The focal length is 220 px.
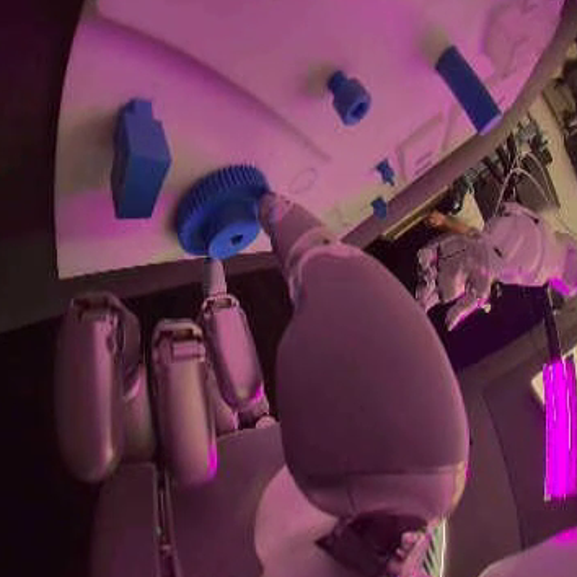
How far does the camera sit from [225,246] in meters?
0.126

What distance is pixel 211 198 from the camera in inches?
4.10

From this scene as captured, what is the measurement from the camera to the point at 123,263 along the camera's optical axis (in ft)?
0.394

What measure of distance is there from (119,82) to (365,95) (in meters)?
0.085

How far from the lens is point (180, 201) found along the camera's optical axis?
4.31 inches

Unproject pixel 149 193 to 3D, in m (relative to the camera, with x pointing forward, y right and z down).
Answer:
(0.056, -0.041, -0.023)

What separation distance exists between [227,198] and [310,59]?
0.068 metres

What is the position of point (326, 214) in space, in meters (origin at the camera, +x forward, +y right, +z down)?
(0.239, 0.043, -0.066)

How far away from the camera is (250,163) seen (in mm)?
114

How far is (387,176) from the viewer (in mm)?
191

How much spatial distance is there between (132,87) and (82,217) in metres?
0.062

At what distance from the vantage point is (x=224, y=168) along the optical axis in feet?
0.349

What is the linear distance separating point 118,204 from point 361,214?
0.325 metres

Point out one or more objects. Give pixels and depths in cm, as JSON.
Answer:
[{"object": "blue block", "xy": [139, 158], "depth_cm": 4.6}, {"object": "blue gear", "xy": [224, 211], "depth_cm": 11.4}]

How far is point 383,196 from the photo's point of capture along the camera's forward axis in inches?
11.65
